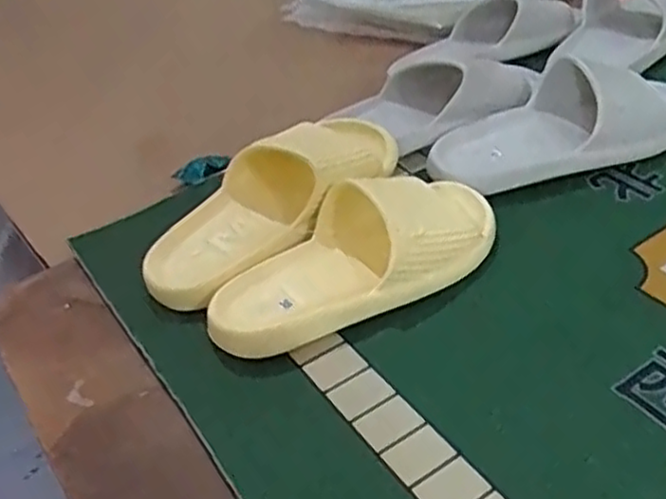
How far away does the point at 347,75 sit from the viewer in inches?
47.58

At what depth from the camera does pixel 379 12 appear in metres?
1.08

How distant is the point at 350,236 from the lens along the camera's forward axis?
58.5cm

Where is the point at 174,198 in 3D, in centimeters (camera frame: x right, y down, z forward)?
(-15.4, -4.9, 71.3)

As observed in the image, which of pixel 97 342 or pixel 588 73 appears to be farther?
pixel 588 73

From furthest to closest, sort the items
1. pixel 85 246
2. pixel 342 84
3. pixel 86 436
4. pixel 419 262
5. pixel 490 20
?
1. pixel 342 84
2. pixel 490 20
3. pixel 85 246
4. pixel 419 262
5. pixel 86 436

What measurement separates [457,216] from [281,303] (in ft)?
0.52

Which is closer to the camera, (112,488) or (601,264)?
(112,488)

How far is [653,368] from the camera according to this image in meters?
0.48

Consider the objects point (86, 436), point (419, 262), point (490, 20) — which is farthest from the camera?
point (490, 20)

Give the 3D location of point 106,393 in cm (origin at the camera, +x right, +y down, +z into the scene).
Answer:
(-16.2, 10.3, 52.5)

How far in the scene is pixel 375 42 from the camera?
1147 millimetres

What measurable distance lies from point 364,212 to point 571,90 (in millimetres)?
278

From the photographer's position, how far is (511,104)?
28.30 inches

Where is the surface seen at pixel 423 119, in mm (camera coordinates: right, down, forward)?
(90, -129, 726)

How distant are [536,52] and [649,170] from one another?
0.970ft

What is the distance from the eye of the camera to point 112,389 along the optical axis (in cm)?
52.8

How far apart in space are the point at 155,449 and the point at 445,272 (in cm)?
24.4

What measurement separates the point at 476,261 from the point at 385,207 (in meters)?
0.08

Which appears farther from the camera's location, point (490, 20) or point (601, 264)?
point (490, 20)

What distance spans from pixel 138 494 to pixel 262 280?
7.50 inches

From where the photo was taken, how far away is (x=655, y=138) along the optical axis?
0.68 meters

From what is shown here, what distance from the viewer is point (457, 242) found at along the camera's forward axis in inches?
22.01
